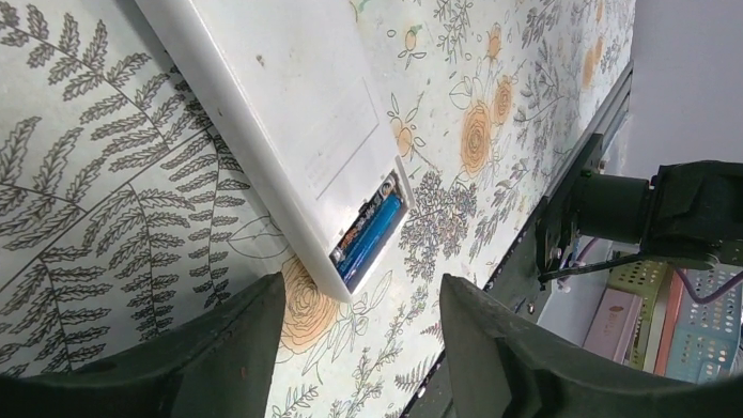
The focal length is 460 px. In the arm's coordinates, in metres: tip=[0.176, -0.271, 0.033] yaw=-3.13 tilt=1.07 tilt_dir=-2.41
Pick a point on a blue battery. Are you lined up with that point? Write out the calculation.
Blue battery: pixel (378, 227)
Going straight down, the gripper lands at: (336, 280)
Gap right in the image: about 0.025 m
Gap up in the image: about 0.014 m
Image right, in the arm's axes = (cos(yaw), sin(yaw)) = (cos(-3.13), sin(-3.13)) = (-1.000, -0.012)
Image up, in the arm's axes = (-sin(yaw), cos(yaw)) = (0.012, -1.000)
Move = gap right * image right + gap up * image up = 0.025 * (-1.000, -0.012) + 0.014 * (0.012, -1.000) = (-0.025, -0.014) m
Goal = tip + move = (0.176, -0.271) + (-0.025, -0.014) = (0.151, -0.285) m
Distance to move = sqrt((-0.025)^2 + (-0.014)^2) = 0.029 m
Lined up (within 0.02 m)? 0.029 >= 0.02, so no
